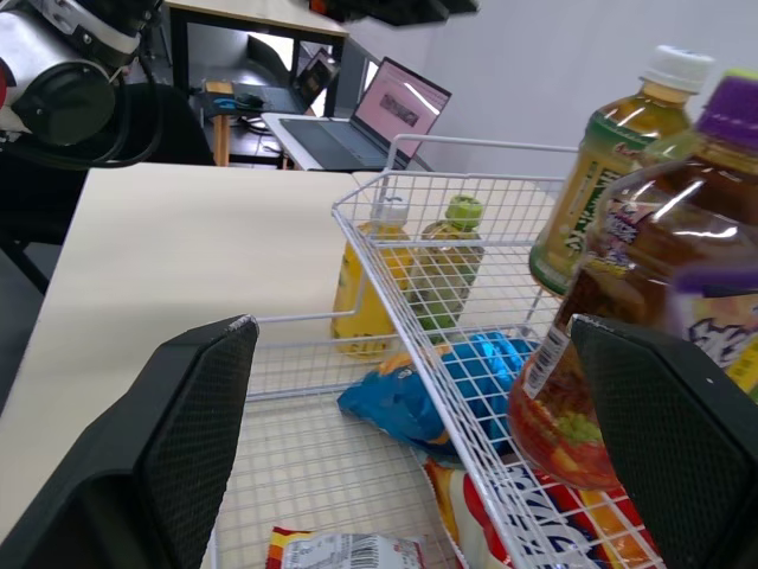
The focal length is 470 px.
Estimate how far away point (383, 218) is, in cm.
34.9
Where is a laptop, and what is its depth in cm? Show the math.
Pixel: (400, 103)
Opposite edges: (312, 156), (434, 84)
Size in pixels = √((434 − 312)² + (156 − 84)²) = 142 px
Physical size ≈ 35.9 cm
Distance = focal length × physical size / size in pixels = 470 × 35.9 / 142 = 118.8 cm
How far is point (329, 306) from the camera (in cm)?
47.7
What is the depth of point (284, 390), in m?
0.380
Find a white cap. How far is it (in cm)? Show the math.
Pixel: (675, 68)
Opposite edges: (649, 61), (706, 76)
Size in pixels = √((706 − 649)² + (76 − 61)²) = 59 px
Physical size ≈ 2.8 cm
Distance = focal length × physical size / size in pixels = 470 × 2.8 / 59 = 22.3 cm
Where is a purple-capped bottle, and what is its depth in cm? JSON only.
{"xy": [669, 263], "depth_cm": 13.6}
